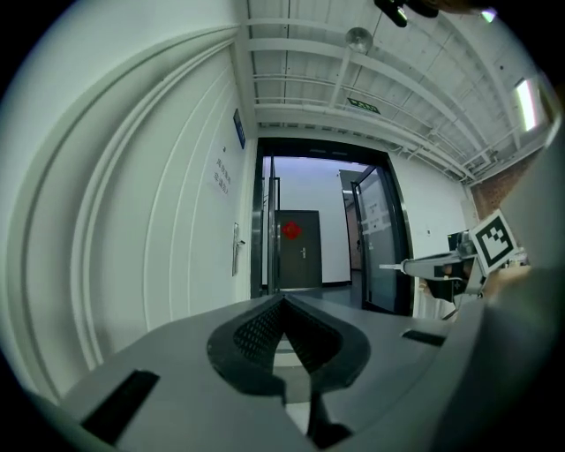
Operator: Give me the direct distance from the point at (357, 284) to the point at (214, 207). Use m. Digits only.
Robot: 4.2
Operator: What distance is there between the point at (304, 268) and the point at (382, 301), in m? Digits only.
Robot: 2.3
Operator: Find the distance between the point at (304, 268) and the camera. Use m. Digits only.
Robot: 3.7
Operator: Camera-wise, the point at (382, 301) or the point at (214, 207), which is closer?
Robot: point at (214, 207)
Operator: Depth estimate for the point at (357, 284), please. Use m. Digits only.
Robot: 3.4
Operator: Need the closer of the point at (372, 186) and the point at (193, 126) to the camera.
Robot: point at (193, 126)
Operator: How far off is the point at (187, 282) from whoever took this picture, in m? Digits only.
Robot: 0.3
